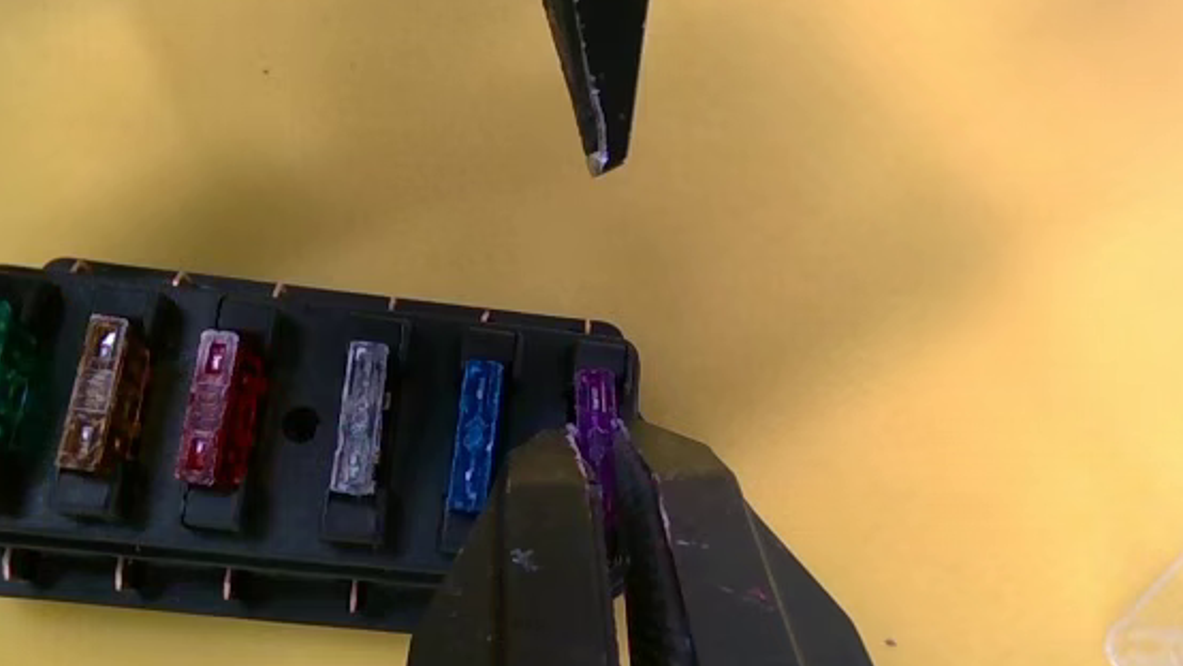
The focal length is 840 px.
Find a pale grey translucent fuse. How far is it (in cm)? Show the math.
Position in the image: (366, 361)
Edge pixels: (351, 493), (370, 342)
Size in the image = √((370 − 351)² + (493 − 342)²) = 152 px
Actual size ≈ 2.1 cm
Depth = focal length × actual size ÷ size in the image = 840 × 2.1 ÷ 152 = 11.6 cm
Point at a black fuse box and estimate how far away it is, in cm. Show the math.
Position in the image: (276, 547)
Edge pixels: (258, 618), (296, 287)
Size in the image = √((296 − 258)² + (618 − 287)²) = 333 px
Actual size ≈ 5.0 cm
Depth = focal length × actual size ÷ size in the image = 840 × 5.0 ÷ 333 = 12.6 cm
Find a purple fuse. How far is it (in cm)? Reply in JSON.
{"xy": [594, 383], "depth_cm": 11.9}
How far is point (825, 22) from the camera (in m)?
0.17
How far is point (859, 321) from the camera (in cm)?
15.2
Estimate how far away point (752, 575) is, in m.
0.07
